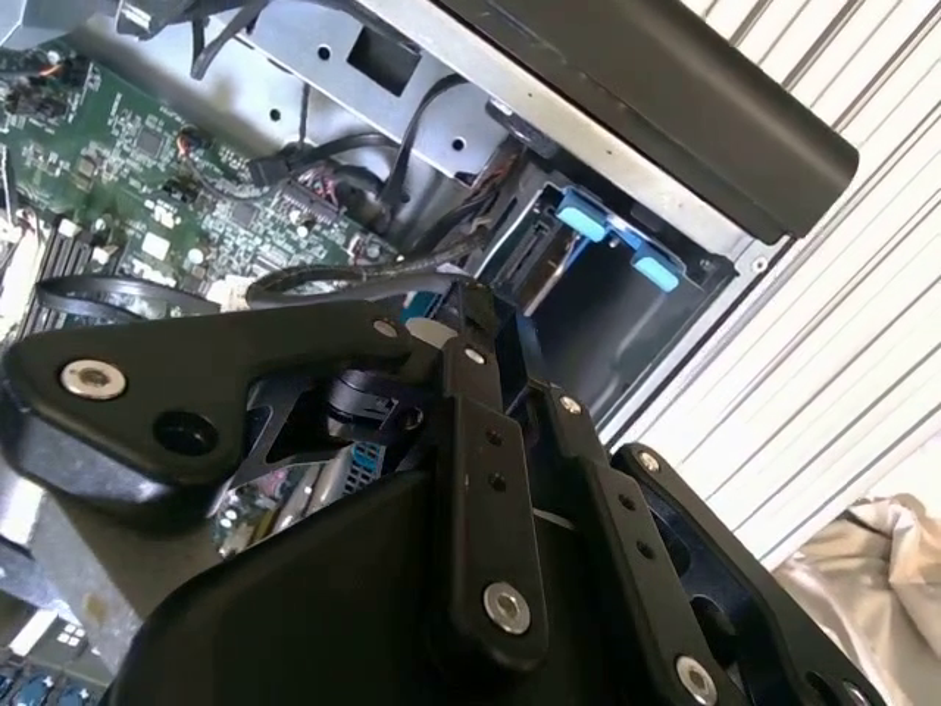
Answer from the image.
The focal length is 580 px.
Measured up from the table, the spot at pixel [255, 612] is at 0.300 meters.
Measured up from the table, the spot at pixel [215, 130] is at 0.000 meters.
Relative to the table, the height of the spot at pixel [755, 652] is 0.284 meters.
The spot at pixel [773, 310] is 0.000 meters above the table.
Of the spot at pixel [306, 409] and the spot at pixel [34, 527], the spot at pixel [34, 527] is higher.
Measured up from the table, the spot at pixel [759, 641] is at 0.283 meters.
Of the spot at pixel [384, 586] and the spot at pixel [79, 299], the spot at pixel [79, 299] is lower.
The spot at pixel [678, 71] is 0.165 meters above the table.
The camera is 0.341 meters above the table.
